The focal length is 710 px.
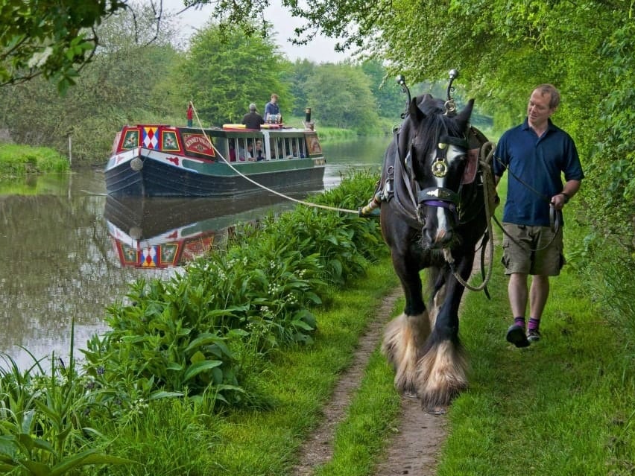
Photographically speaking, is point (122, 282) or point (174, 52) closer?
point (122, 282)

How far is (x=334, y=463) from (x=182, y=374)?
1.19 meters

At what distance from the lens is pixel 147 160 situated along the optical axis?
77.6 feet

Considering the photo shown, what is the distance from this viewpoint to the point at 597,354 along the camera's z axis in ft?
17.7

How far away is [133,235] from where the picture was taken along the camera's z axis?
53.9 ft

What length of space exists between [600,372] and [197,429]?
281cm

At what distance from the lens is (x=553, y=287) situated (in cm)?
781

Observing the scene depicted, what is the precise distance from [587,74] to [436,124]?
428 centimetres

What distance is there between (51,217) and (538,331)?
15030 millimetres

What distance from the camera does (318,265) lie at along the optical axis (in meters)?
7.76

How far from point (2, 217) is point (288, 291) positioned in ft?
43.7

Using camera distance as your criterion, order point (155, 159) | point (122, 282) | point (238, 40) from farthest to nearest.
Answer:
point (238, 40) → point (155, 159) → point (122, 282)

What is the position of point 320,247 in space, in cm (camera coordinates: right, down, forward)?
(3, 12, 869)

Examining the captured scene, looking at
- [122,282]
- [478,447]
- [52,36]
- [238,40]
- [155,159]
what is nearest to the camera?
[52,36]

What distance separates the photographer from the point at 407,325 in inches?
219

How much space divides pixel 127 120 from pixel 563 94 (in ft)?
99.8

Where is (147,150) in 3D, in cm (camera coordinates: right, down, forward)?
(-568, -293, 2374)

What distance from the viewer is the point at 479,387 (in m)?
5.12

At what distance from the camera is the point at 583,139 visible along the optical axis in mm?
8700

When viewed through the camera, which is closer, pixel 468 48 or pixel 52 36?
pixel 52 36

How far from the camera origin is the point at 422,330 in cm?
550

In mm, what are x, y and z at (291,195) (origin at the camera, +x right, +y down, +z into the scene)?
(-961, -1589, 26584)

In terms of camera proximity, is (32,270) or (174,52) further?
(174,52)
